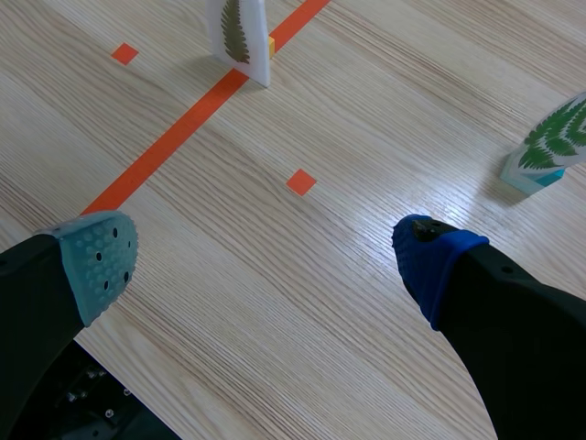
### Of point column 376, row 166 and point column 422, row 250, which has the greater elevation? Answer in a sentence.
Of point column 376, row 166 and point column 422, row 250, point column 422, row 250 is higher.

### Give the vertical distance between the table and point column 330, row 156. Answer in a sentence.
Relative to the table, the height of point column 330, row 156 is 0.0 centimetres.

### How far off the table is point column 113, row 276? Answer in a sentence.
Relative to the table, the height of point column 113, row 276 is 17.5 centimetres.

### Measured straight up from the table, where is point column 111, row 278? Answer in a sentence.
Relative to the table, the height of point column 111, row 278 is 17.6 centimetres.

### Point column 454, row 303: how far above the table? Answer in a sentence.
Measured up from the table, point column 454, row 303 is at 19.6 centimetres.

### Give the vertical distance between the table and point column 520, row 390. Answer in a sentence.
Relative to the table, the height of point column 520, row 390 is 21.4 centimetres.

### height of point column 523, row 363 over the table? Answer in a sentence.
Relative to the table, the height of point column 523, row 363 is 21.7 centimetres.

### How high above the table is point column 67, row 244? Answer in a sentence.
Measured up from the table, point column 67, row 244 is at 19.8 centimetres.

